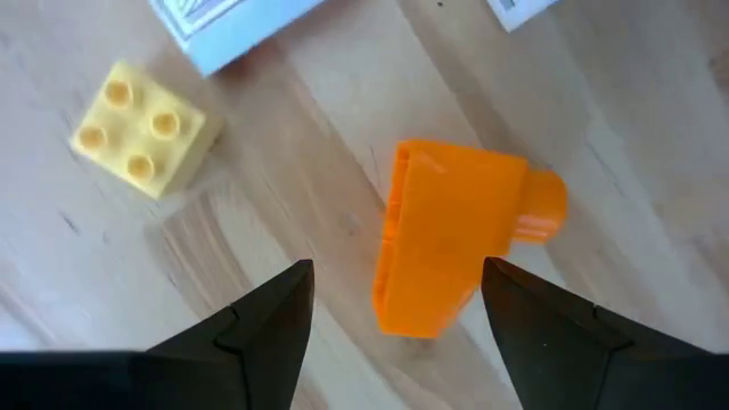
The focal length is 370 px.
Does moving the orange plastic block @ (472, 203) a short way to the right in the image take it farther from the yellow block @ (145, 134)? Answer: Yes.
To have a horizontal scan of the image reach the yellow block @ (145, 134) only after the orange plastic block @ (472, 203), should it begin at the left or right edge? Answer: Right.
